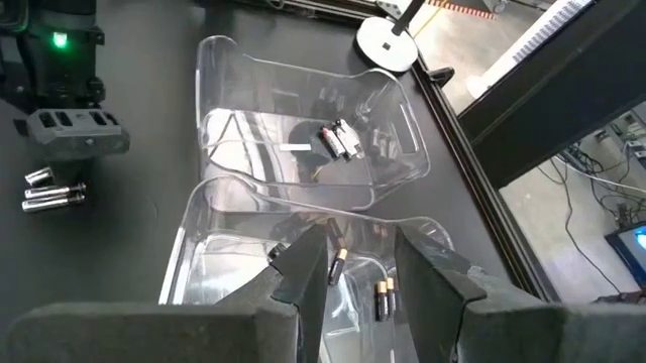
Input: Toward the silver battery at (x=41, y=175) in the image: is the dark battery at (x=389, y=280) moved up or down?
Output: Up
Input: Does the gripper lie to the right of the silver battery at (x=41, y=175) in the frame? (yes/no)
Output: Yes
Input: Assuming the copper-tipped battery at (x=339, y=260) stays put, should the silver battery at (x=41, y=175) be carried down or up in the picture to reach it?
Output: Down
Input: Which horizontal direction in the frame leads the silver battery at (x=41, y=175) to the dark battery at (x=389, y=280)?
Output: Right
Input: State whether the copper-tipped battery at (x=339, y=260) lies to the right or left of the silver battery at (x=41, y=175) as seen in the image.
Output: Right
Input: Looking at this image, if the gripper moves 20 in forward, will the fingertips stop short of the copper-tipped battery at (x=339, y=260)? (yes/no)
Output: No
